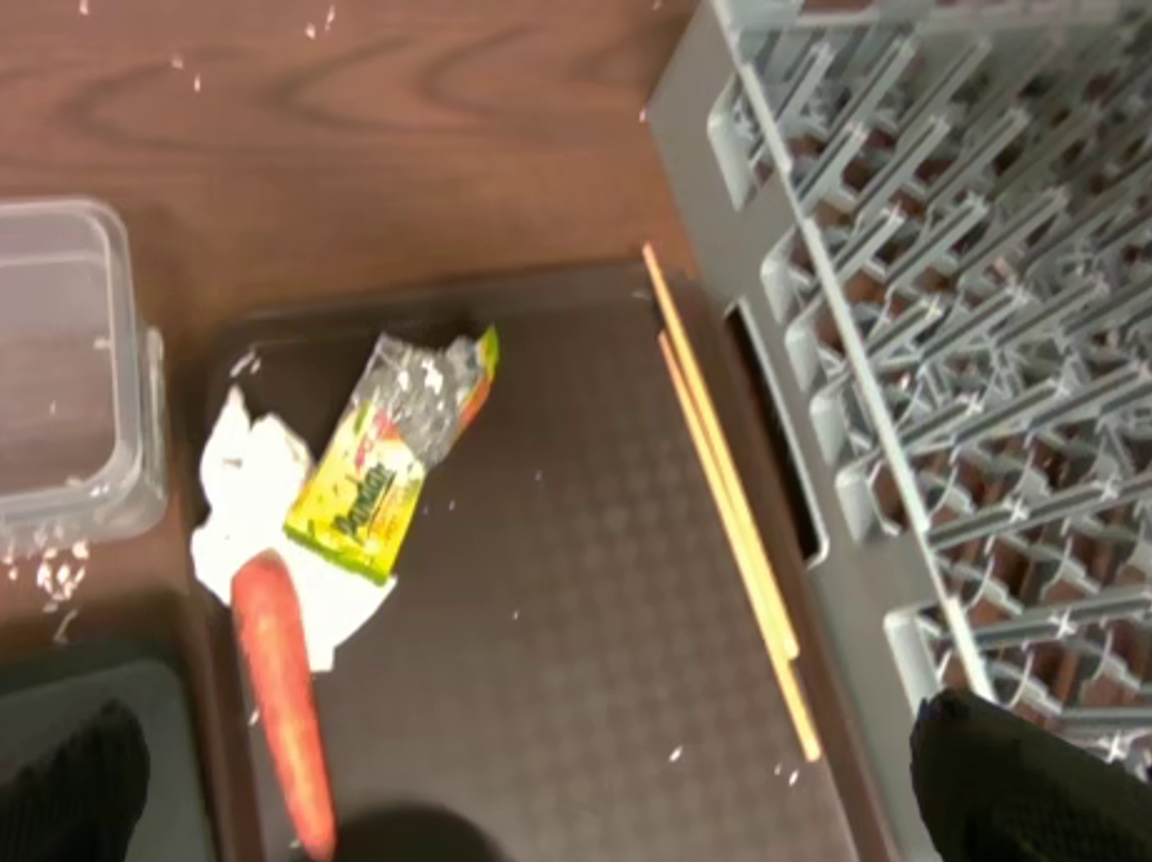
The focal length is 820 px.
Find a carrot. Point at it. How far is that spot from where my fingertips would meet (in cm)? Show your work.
Where the fingertips would meet: at (522, 738), depth ≈ 9.5 cm
Carrot: at (266, 608), depth ≈ 35.9 cm
Forward = object depth − fingertip depth = 35.9 − 9.5 = 26.4 cm
Right of the fingertips ≈ -11.6 cm
Down from the fingertips ≈ 3.6 cm
Total distance = √(forward² + right² + down²) = √(26.4² + (-11.6)² + 3.6²) = 29.1 cm
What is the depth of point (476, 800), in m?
0.374
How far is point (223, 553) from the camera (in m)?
0.366
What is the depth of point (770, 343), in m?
0.431
